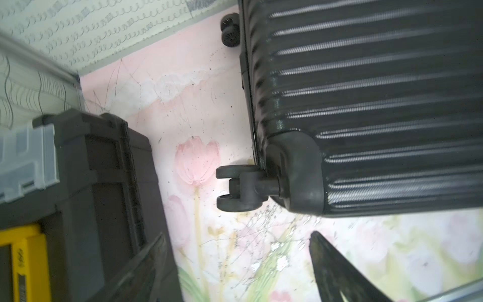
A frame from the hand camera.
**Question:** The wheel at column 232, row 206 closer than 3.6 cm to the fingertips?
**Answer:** No.

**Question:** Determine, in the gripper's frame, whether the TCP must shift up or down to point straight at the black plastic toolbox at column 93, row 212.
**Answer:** Down.

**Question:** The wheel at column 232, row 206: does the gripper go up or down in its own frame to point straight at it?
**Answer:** Down.

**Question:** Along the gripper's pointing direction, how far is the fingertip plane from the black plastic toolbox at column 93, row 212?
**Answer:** 10.1 cm.

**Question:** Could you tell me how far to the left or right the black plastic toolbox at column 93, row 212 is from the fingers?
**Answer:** 19.4 cm left.

